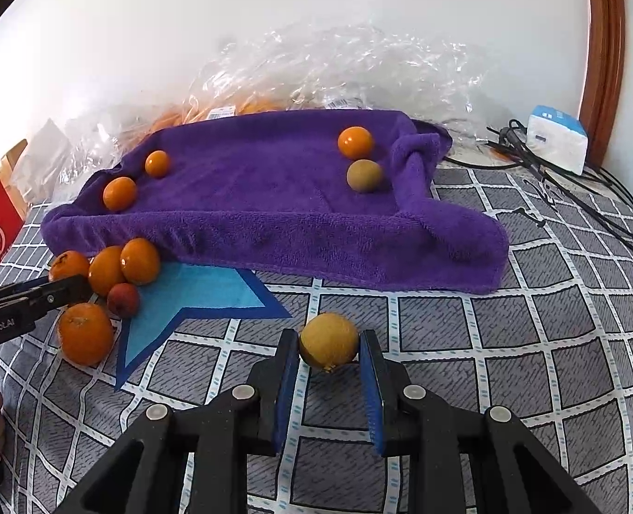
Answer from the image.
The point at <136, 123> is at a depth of 0.350 metres.
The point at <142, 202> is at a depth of 0.247 metres.
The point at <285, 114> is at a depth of 0.297 metres.
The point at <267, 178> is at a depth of 0.247 metres.
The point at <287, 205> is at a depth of 0.211 metres.
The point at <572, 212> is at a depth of 0.190 metres.
